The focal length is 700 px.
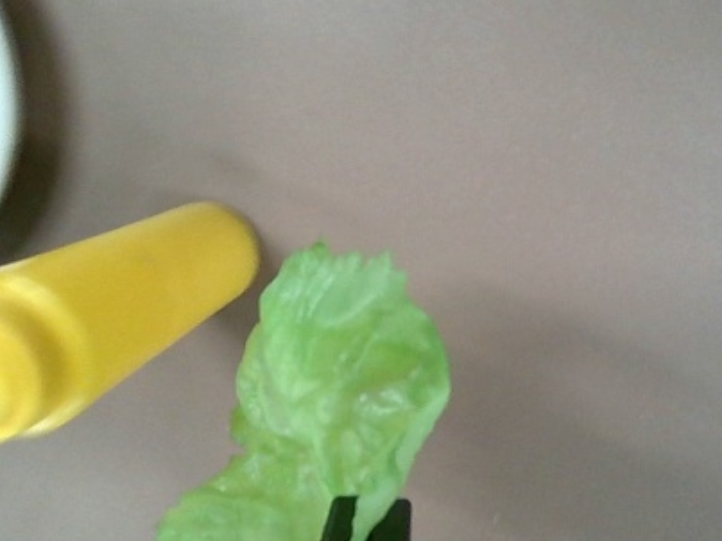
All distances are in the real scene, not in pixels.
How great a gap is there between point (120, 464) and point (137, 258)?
15.5cm

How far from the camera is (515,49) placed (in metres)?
0.269

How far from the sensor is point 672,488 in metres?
0.299

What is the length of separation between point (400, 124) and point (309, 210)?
0.054m

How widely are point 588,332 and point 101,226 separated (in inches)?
8.71

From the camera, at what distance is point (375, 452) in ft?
0.495

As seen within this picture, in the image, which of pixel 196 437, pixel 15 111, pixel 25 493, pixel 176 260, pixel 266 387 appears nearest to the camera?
pixel 266 387

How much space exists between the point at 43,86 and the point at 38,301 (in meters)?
0.155

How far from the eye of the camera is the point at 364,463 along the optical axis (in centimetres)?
15.0

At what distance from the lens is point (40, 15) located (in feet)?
1.001

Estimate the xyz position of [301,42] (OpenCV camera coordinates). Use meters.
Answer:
(-0.023, -0.092, 0.286)

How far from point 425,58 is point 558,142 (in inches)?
2.47

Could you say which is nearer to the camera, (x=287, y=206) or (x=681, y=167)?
(x=681, y=167)

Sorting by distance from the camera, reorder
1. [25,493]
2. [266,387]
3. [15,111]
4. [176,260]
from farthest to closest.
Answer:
[25,493] > [15,111] > [176,260] > [266,387]

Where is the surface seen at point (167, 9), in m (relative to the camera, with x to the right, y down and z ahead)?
(-0.079, -0.107, 0.294)

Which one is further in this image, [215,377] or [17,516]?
[17,516]

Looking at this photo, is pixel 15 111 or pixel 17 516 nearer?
pixel 15 111

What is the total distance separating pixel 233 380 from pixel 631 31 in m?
0.228

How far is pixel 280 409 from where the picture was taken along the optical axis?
0.169m

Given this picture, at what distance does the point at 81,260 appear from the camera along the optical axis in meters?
0.225

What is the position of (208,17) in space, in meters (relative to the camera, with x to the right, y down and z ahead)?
(-0.062, -0.103, 0.291)

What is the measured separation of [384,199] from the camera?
0.293 metres

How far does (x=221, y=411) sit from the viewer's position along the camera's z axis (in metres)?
0.334
